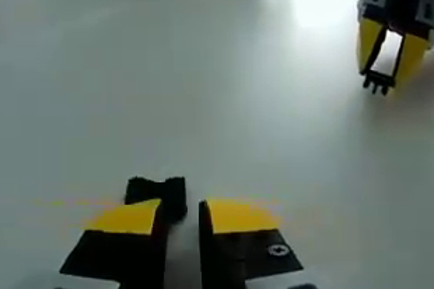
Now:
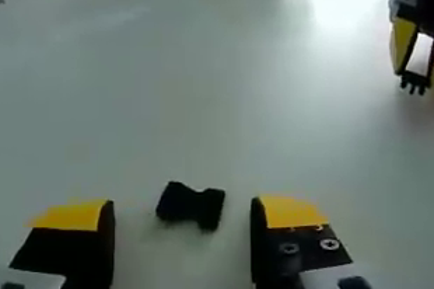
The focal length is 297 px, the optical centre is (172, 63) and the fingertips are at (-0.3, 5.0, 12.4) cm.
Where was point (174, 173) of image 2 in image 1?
[143, 166]
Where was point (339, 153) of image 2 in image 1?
[310, 151]
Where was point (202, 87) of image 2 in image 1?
[177, 84]
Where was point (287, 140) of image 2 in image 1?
[259, 137]
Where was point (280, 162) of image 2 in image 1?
[251, 157]
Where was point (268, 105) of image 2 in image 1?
[241, 102]
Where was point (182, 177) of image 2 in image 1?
[147, 171]
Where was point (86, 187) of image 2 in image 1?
[64, 182]
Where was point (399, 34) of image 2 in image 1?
[365, 34]
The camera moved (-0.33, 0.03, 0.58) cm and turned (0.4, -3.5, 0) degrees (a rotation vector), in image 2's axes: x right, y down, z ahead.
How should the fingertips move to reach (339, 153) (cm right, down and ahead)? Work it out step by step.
Same point in image 1: (310, 151)
Lens distortion: too large to triangulate
Estimated depth ≈ 13.9 cm
Right of the camera ≈ 9.2 cm
Down from the camera ≈ 4.9 cm
Offset = (right, down, depth) − fingertips = (9.2, 4.9, 13.9) − (-0.3, 5.0, 12.4) = (9.5, -0.1, 1.5) cm
If I closed now, would that point be between the fingertips? no
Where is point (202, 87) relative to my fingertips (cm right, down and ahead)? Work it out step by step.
Same point in image 1: (177, 84)
Lens distortion: small
With the camera's turn undone = (177, 84) rotated by (-0.4, 3.5, 0) degrees = (195, 86)
Parallax in x = 195 − 202 = -7 px, too small to triangulate
Estimated depth ≈ 22.3 cm
Right of the camera = (x − centre x) × depth / focal length = (202 − 172) × 22.3 / 297 = 2.3 cm
Down from the camera = (y − centre y) × depth / focal length = (87 − 63) × 22.3 / 297 = 1.8 cm
Offset = (right, down, depth) − fingertips = (2.3, 1.8, 22.3) − (-0.3, 5.0, 12.4) = (2.6, -3.2, 9.9) cm
If I closed now, would that point be between the fingertips? no
